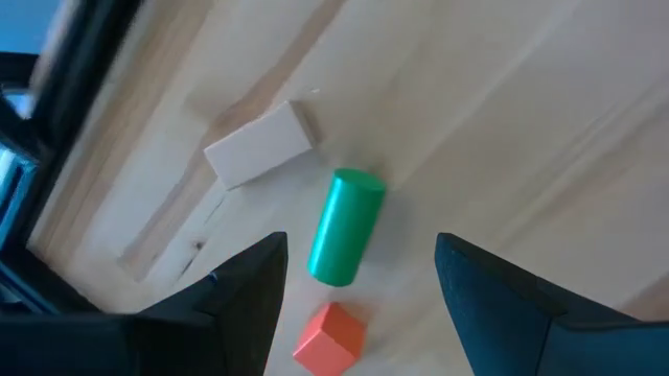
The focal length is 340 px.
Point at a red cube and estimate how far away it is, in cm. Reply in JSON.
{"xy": [329, 339], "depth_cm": 21.2}
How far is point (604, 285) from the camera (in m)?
0.189
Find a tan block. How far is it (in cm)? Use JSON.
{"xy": [262, 147], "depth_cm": 19.2}
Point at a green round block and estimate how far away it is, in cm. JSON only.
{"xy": [347, 229], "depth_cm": 18.2}
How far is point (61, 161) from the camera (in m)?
0.237
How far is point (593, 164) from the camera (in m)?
0.173
